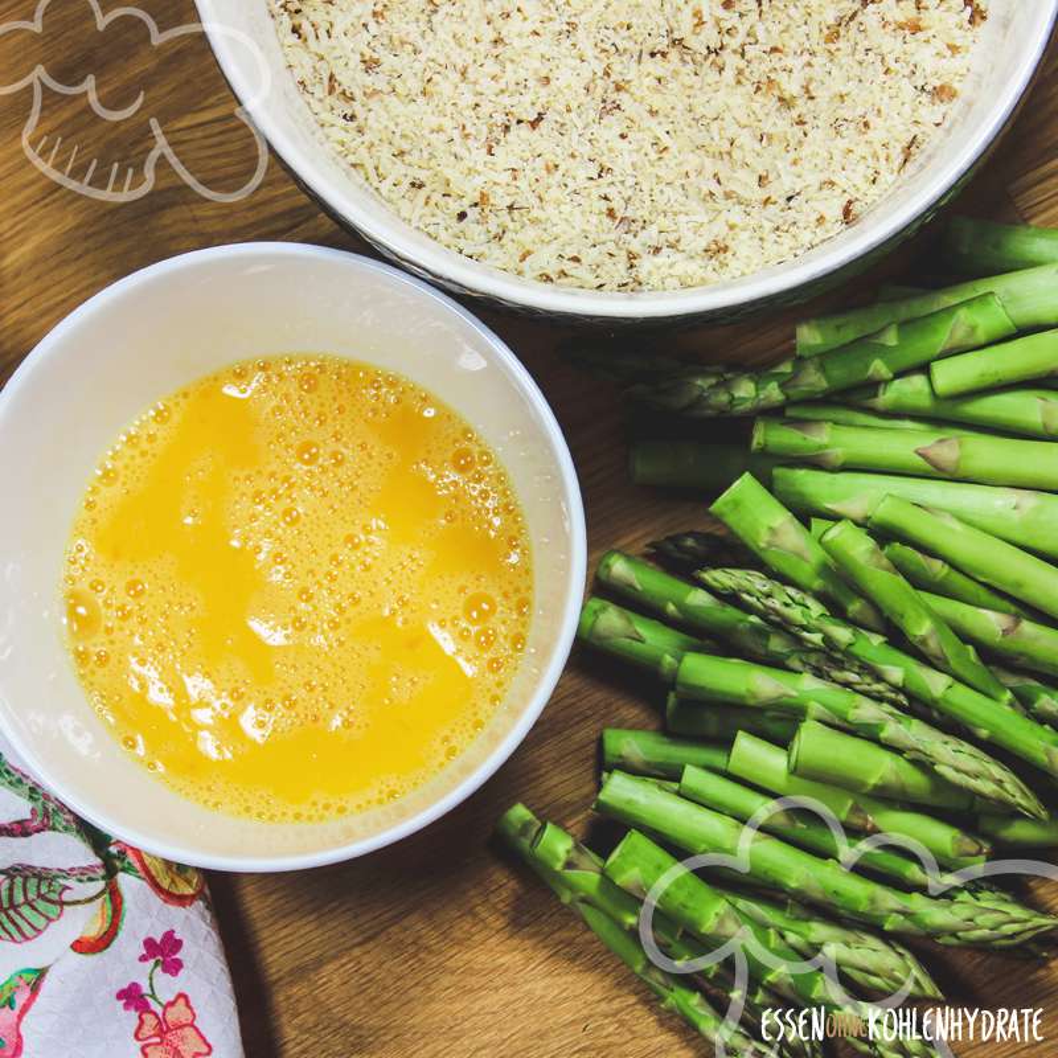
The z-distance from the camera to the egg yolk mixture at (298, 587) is 469 mm.
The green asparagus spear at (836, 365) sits 471 mm from the camera.
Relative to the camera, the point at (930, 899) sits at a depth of 473 mm.
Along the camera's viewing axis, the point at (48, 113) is 487 mm out.
